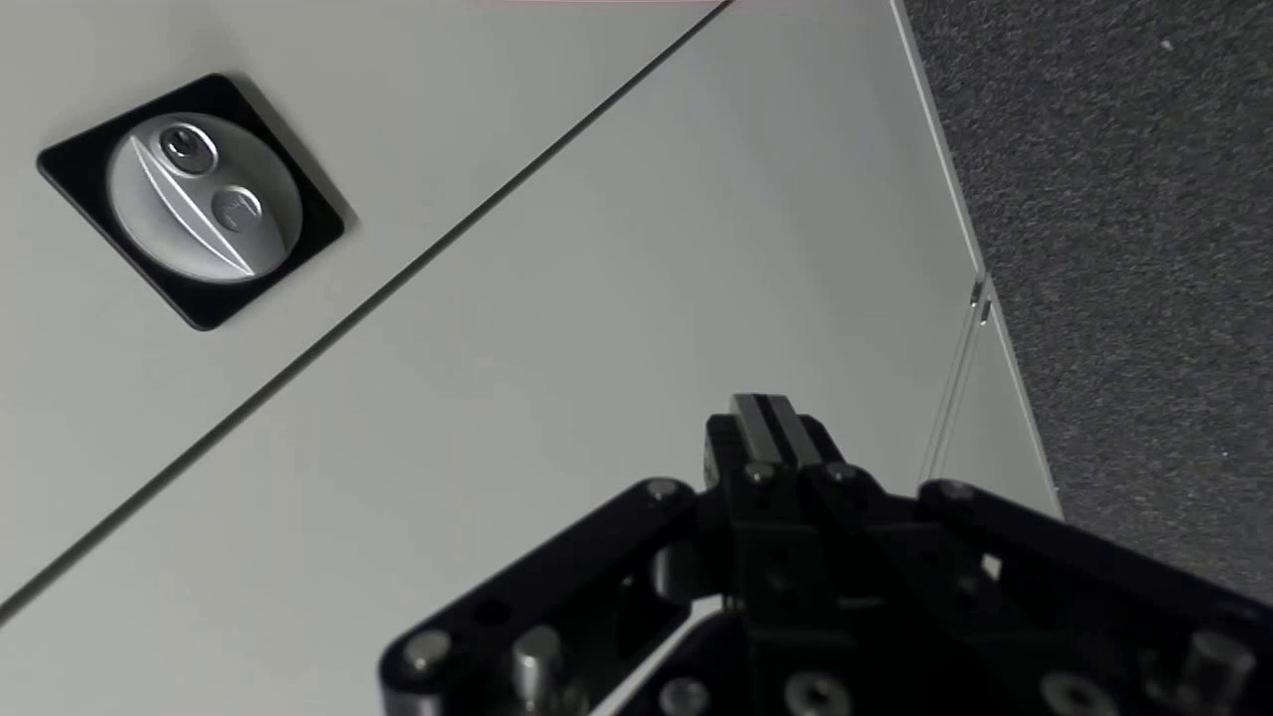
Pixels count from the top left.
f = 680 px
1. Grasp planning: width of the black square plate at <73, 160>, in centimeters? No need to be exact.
9 cm
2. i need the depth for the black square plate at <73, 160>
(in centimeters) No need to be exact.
27 cm
